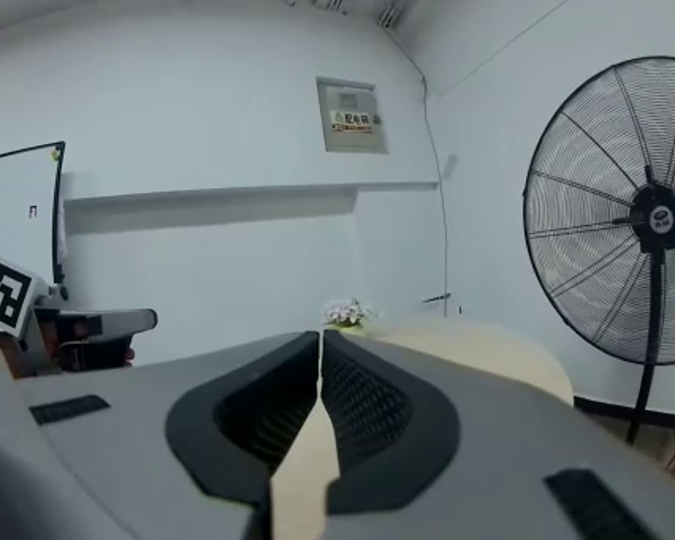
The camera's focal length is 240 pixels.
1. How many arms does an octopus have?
An octopus has eight arms.
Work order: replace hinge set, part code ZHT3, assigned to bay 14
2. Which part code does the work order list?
ZHT3
3. Could you tell me how far apart the table seen at [485, 350] and the point at [148, 173] really are? In mm, please. Leave out the unit.
1611
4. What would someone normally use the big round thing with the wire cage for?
Moving air to cool people
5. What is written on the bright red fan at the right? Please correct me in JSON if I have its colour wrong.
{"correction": "The fan is black, not red.", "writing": "The marking on its hub is too small to read clearly."}
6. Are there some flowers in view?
Yes, there are.
7. How do the point at [252, 289] and the table seen at [485, 350] compare, which is closer to the camera?
table seen at [485, 350]
8. am i right that the point at [452, 46] is further from camera than the point at [148, 173]
Yes
9. Please report the distance between the lens and the point at [140, 40]. In mm, please. Leave out the unit.
789
